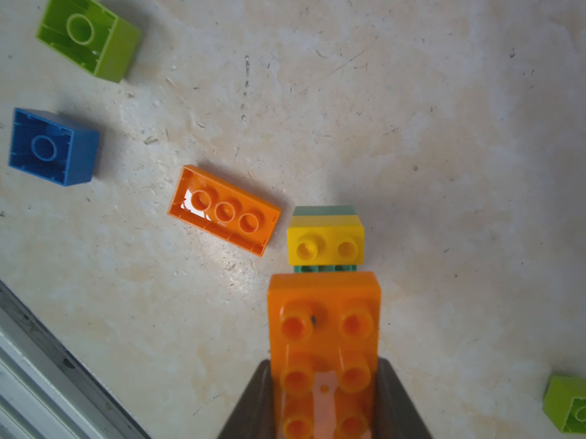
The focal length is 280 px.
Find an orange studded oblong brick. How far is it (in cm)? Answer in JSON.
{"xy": [324, 308], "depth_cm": 7.3}
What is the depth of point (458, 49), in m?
0.17
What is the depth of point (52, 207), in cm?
18.3
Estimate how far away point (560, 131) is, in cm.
18.1
